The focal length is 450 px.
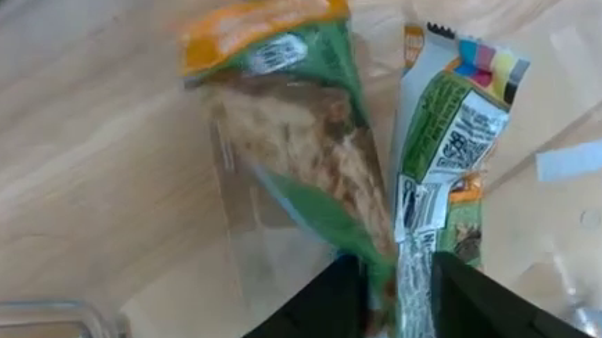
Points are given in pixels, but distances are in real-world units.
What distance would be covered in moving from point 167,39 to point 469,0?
0.093 metres

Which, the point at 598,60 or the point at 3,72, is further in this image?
the point at 598,60

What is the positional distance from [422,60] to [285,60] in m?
0.033

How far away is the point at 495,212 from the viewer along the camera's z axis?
160mm

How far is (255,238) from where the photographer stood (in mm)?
141

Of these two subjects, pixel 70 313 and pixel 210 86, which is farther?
pixel 70 313

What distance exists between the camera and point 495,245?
0.536 ft

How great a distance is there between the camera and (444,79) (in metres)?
0.103

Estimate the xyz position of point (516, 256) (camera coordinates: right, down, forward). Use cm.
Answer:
(8.5, 3.5, 16.7)

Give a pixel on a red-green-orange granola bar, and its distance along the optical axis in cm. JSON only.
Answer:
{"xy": [444, 172], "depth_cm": 10.0}

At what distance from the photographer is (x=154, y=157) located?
5.11 inches

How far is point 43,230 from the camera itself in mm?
127

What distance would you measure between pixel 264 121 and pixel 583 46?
128 millimetres

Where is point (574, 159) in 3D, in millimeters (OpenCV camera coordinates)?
(108, -4, 165)

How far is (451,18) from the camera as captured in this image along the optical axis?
14.2cm

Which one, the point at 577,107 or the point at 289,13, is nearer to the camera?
the point at 289,13

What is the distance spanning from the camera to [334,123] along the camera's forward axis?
10.3 cm

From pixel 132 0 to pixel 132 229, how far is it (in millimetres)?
61
